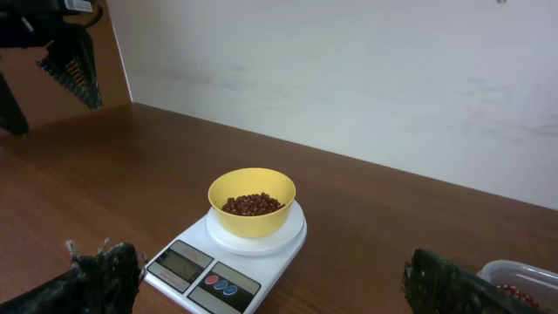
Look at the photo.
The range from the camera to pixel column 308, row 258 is 394 millimeters.
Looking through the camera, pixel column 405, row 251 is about 407 millimeters away.
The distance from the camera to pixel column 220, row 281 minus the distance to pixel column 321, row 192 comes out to -205 millimeters.
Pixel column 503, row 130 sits 494 millimeters from the camera.
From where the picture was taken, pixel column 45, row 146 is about 706 millimeters away.
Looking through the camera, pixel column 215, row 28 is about 739 millimeters away.
